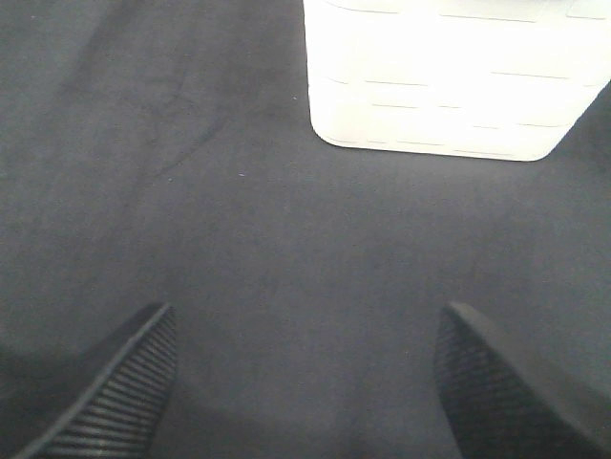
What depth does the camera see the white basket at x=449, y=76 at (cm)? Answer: 33.6
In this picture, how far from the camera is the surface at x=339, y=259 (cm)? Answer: 36.4
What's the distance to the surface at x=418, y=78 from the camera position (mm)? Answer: 342
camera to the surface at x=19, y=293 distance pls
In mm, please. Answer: 347
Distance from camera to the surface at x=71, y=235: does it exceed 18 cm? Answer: Yes
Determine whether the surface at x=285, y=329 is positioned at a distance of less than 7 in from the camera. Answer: No
